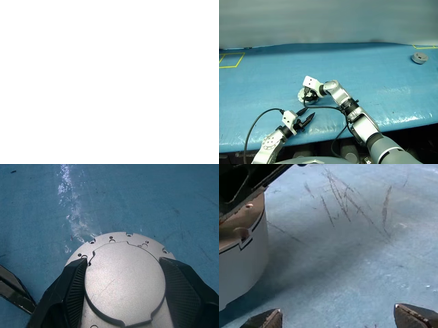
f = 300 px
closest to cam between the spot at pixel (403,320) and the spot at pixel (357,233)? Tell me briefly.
The spot at pixel (403,320) sits closer.
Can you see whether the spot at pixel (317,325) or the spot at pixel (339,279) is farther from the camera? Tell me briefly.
The more distant is the spot at pixel (339,279).
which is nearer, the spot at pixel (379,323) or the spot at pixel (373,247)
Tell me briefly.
The nearer one is the spot at pixel (379,323).
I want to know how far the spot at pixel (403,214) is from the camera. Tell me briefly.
Approximately 20.8 centimeters.
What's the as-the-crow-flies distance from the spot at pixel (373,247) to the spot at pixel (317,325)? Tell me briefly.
I'd say 6.5 centimeters.
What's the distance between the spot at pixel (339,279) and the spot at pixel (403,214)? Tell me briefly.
Around 8.2 centimeters, point to point.
